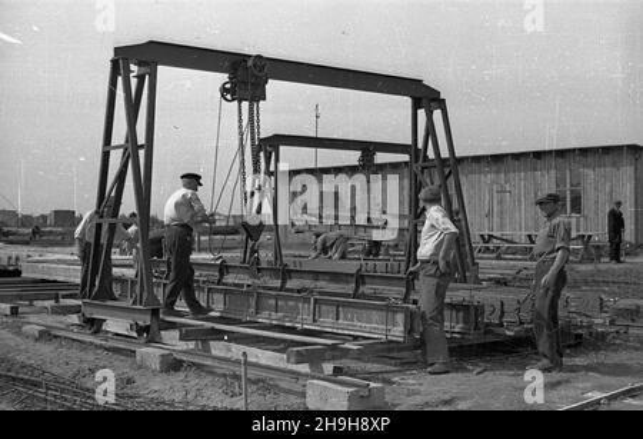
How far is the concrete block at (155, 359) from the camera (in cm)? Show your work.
Endpoints: (135, 354), (175, 362)
True size ~ 40.6 cm
Apparent size = sqrt((175 - 135)**2 + (362 - 354)**2) = 41 px
Focal length ~ 710 px
Distance from the camera = focal length * true size / apparent size = 710 * 40.6 / 41 = 703.1 cm
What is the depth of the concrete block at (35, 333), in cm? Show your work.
Endpoints: (20, 328), (49, 335)
True size ~ 37.5 cm
Apparent size = sqrt((49 - 20)**2 + (335 - 328)**2) = 30 px
Distance from the camera = focal length * true size / apparent size = 710 * 37.5 / 30 = 887.5 cm
